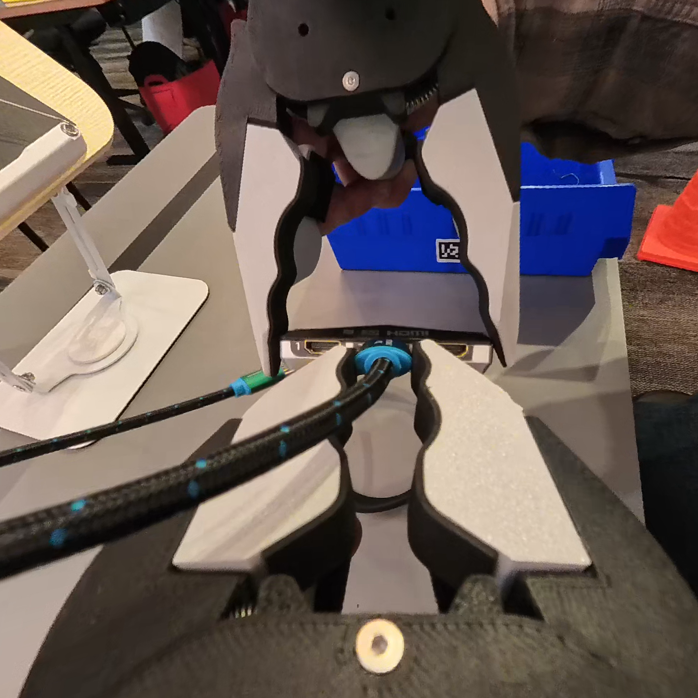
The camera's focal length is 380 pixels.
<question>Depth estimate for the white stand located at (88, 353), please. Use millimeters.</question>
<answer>439 mm.</answer>
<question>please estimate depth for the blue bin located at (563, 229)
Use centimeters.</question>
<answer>The blue bin located at (563, 229) sits about 33.7 cm away.</answer>
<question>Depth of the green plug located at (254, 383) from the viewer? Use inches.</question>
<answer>About 8.0 in.</answer>
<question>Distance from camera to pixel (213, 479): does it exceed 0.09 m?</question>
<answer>No</answer>
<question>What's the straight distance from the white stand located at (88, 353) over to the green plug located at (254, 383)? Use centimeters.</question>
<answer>Looks like 32.5 cm.</answer>
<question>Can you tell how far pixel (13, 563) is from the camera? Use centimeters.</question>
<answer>I'd say 4.6 cm.</answer>
